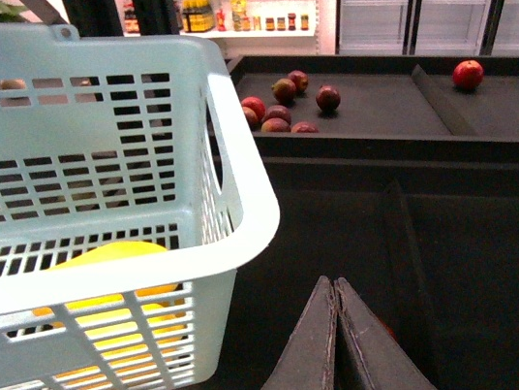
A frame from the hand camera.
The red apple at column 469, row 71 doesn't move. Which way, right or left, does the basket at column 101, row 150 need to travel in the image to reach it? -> Right
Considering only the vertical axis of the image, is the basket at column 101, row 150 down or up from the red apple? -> Down
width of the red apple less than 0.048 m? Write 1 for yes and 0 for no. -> 0
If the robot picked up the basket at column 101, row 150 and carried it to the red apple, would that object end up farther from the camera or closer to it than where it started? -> Farther
